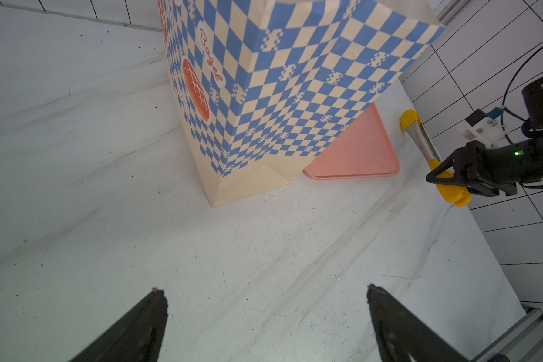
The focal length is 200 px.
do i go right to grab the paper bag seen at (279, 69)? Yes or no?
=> yes
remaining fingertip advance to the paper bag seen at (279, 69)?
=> roughly 68 mm
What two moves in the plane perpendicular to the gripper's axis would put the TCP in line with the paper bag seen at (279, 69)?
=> 11 mm to the right; 89 mm up
